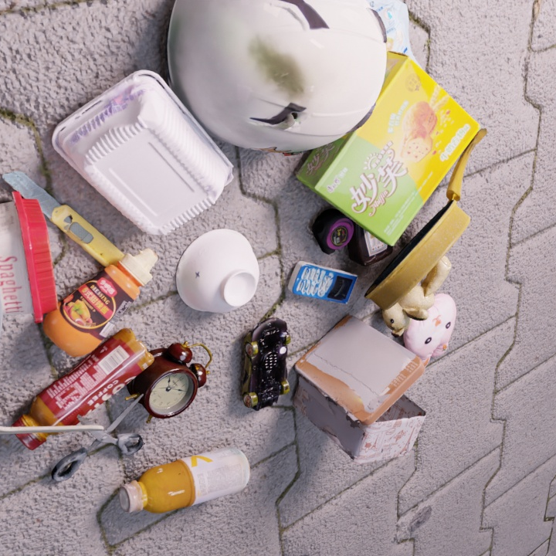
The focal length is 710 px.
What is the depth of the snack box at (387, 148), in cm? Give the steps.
Edge pixels: (438, 83), (340, 212)
True span ≈ 21.8 cm
Span in pixels = √((438 - 340)² + (212 - 83)²) = 162 px
Distance = focal length × true span / span in pixels = 710 × 21.8 / 162 = 95.5 cm
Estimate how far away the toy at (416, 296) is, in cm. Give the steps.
Edge pixels: (385, 323), (451, 264)
True span ≈ 14.5 cm
Span in pixels = √((451 - 385)² + (323 - 264)²) = 89 px
Distance = focal length × true span / span in pixels = 710 × 14.5 / 89 = 115.7 cm
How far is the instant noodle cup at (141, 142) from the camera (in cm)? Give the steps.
Edge pixels: (94, 97), (194, 217)
True span ≈ 16.9 cm
Span in pixels = √((194 - 94)² + (217 - 97)²) = 156 px
Distance = focal length × true span / span in pixels = 710 × 16.9 / 156 = 76.9 cm
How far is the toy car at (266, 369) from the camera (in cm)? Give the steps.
Edge pixels: (267, 319), (264, 407)
True span ≈ 13.0 cm
Span in pixels = √((267 - 264)² + (407 - 319)²) = 88 px
Distance = focal length × true span / span in pixels = 710 × 13.0 / 88 = 104.9 cm
